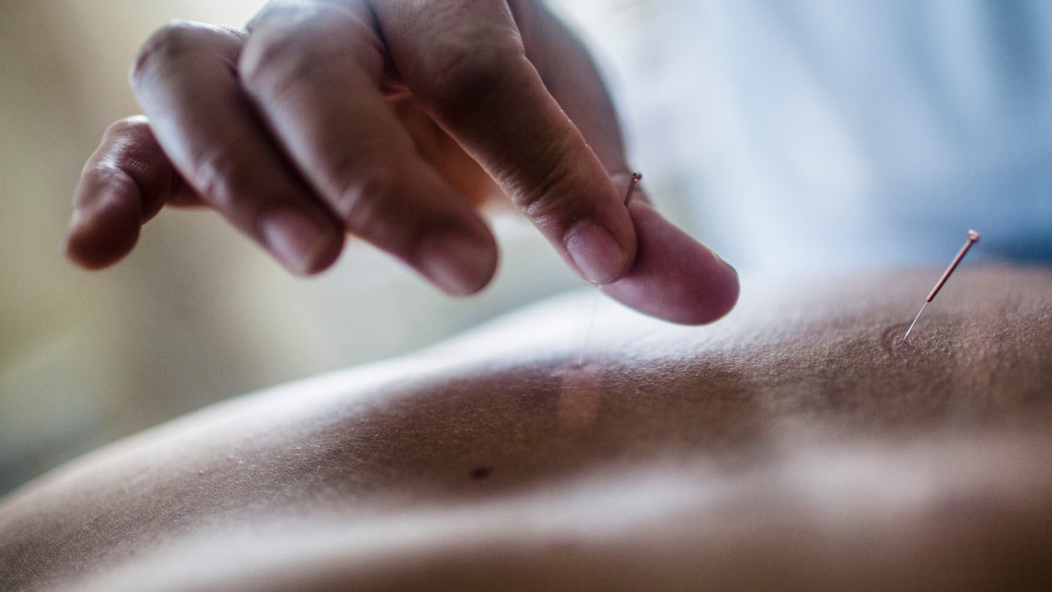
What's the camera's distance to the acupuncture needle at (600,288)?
5.6 inches
